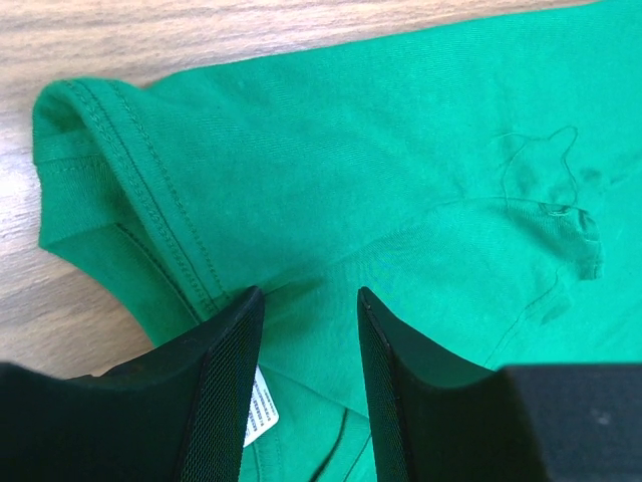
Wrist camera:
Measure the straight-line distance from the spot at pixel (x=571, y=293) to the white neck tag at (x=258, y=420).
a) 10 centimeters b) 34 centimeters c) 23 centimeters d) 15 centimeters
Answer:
c) 23 centimeters
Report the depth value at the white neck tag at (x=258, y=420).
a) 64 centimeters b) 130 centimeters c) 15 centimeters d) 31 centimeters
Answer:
c) 15 centimeters
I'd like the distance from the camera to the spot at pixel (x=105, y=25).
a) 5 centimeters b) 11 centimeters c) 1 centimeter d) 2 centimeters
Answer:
b) 11 centimeters
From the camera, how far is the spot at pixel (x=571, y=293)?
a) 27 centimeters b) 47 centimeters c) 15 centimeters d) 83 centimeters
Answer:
a) 27 centimeters
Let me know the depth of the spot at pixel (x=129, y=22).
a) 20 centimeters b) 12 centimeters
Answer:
b) 12 centimeters
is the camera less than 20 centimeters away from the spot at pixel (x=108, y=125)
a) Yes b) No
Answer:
a) Yes
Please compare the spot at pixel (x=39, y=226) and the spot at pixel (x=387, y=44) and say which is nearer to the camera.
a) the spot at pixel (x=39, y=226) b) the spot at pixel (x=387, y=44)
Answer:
a) the spot at pixel (x=39, y=226)
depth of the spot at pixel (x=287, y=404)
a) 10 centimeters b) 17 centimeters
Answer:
b) 17 centimeters
